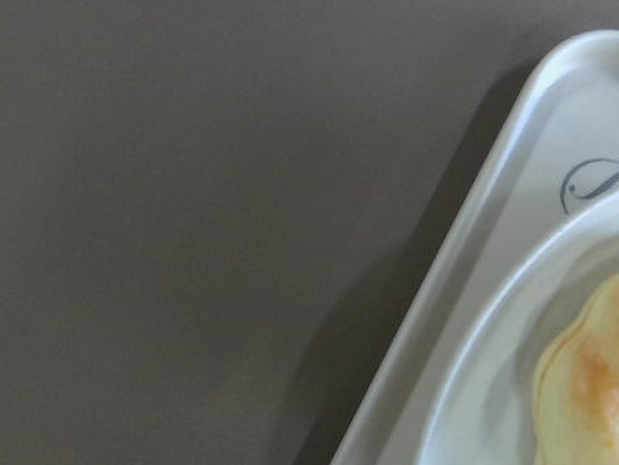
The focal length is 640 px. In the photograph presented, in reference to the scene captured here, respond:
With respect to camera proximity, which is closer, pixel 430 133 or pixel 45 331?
pixel 45 331

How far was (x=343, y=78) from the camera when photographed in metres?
0.195

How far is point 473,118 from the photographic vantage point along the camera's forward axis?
7.89 inches

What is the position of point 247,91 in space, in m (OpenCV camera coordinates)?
(-0.018, -0.042, 0.190)

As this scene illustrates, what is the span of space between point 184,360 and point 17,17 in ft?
0.346

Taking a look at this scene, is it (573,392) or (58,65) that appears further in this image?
(58,65)

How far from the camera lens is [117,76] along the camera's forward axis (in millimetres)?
184

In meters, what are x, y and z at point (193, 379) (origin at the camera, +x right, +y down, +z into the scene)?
(-0.032, 0.041, 0.181)

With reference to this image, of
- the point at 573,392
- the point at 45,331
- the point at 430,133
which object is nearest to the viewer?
the point at 573,392

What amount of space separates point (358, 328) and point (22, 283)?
0.093 m

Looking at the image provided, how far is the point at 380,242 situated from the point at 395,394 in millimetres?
45

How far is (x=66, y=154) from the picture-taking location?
0.181 meters

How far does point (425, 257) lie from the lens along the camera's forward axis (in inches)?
7.65

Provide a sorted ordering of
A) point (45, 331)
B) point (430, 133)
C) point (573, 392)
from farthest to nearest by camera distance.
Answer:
point (430, 133) → point (45, 331) → point (573, 392)

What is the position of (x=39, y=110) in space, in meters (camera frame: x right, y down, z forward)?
(-0.074, -0.034, 0.180)

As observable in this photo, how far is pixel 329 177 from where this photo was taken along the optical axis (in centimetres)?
19.2

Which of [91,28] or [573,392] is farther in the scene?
[91,28]

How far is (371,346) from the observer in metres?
0.190

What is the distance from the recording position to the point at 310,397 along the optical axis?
0.186 meters

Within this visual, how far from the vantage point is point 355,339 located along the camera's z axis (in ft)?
0.620

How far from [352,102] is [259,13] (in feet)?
0.126

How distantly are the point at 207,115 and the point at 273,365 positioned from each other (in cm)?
7.5

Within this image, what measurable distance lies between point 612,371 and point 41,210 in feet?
0.509
